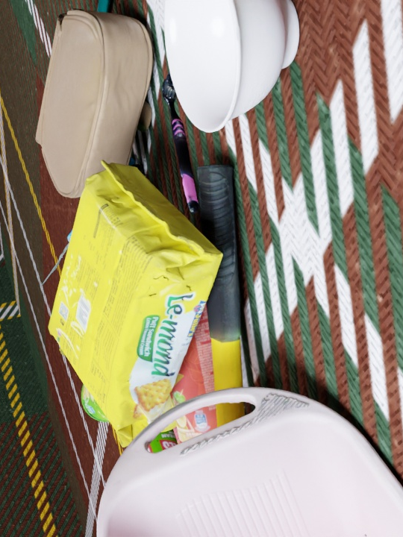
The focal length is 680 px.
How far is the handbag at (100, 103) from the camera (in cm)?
76.8
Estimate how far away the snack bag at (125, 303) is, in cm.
64.8
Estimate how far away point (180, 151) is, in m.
0.616
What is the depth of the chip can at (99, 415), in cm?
83.0
